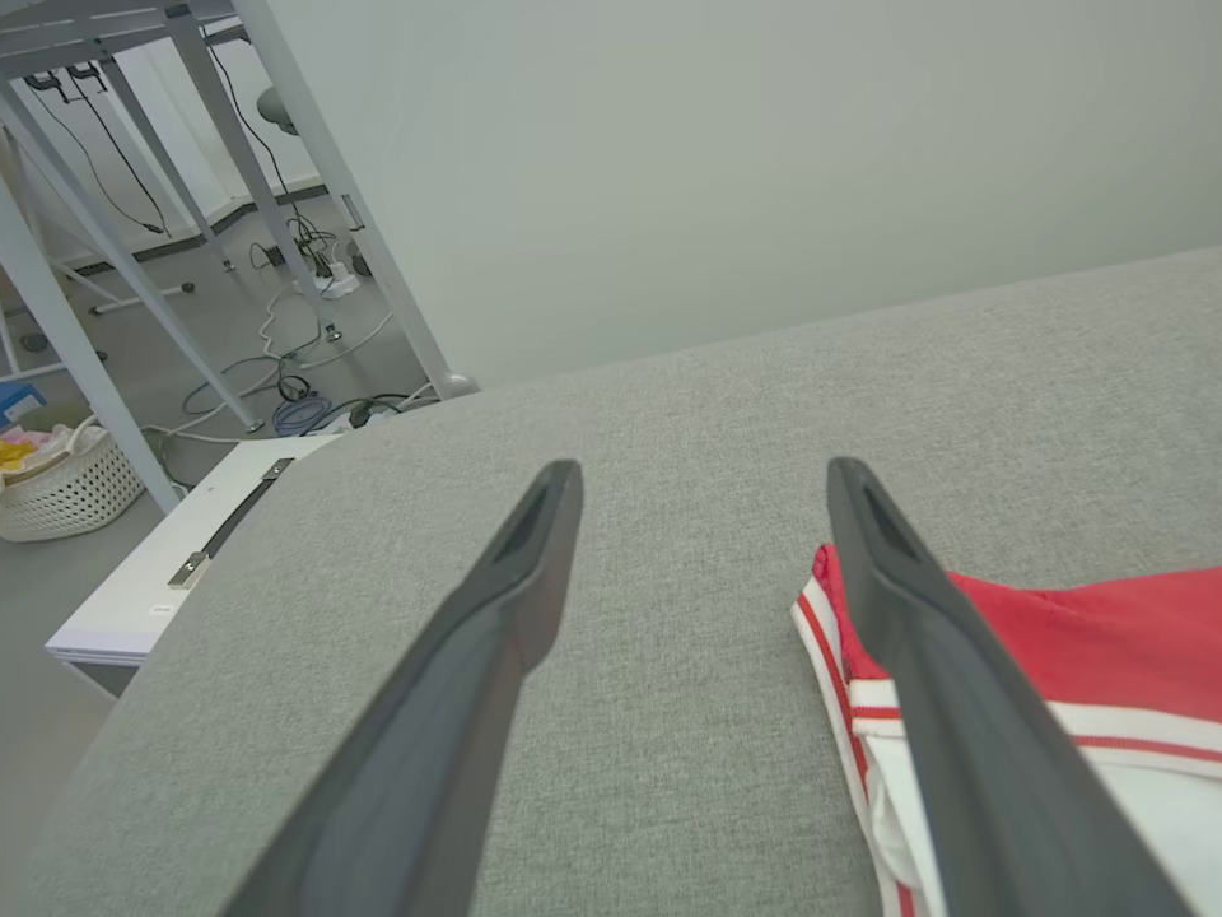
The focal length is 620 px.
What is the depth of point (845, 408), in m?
0.34
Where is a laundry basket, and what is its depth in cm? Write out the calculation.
Pixel: (70, 498)
Endpoints: (35, 472), (82, 532)
Size in pixels = sqrt((82 - 35)^2 + (532 - 472)^2) = 76 px
Actual size ≈ 13.3 cm
Distance from the camera = focal length * actual size / size in pixels = 620 * 13.3 / 76 = 108.5 cm
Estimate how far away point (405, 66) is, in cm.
52.2
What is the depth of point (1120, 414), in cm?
29.1
